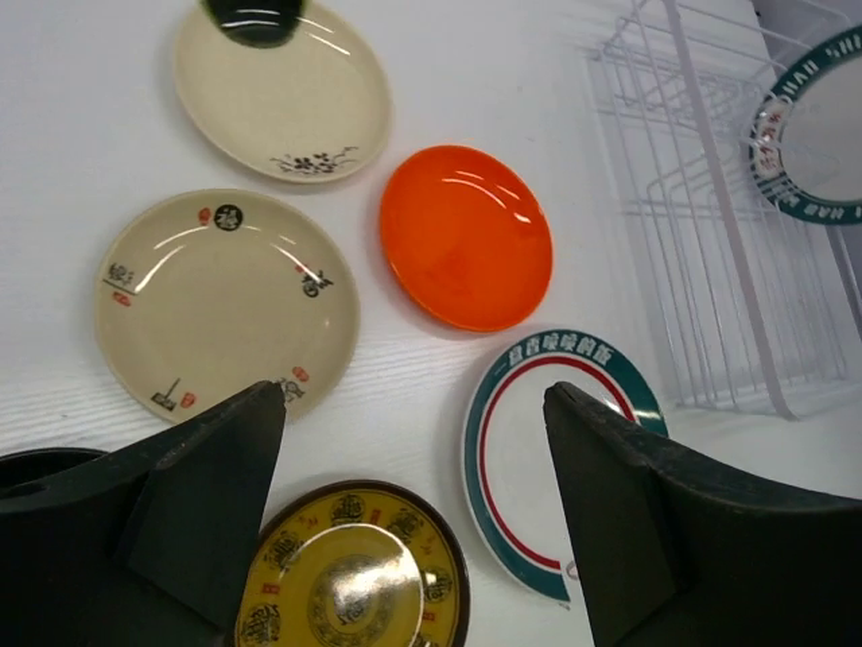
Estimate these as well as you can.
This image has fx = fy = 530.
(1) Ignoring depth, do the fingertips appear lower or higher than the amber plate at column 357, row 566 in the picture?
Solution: The fingertips are higher in the picture.
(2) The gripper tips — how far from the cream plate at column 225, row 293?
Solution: My estimate: 8.6 inches.
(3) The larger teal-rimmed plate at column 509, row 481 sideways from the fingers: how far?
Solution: 2.4 inches to the right, roughly.
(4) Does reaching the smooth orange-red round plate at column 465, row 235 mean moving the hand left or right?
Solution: Right, no doubt.
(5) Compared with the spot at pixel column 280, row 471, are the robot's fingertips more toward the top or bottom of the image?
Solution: The robot's fingertips are nearer the top of the image than the spot at pixel column 280, row 471.
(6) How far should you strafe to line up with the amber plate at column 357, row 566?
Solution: Roughly 1.6 inches to the left.
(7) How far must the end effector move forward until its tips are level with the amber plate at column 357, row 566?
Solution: The amber plate at column 357, row 566: 0.4 inches.
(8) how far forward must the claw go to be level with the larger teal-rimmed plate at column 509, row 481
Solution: 2.9 inches or so.
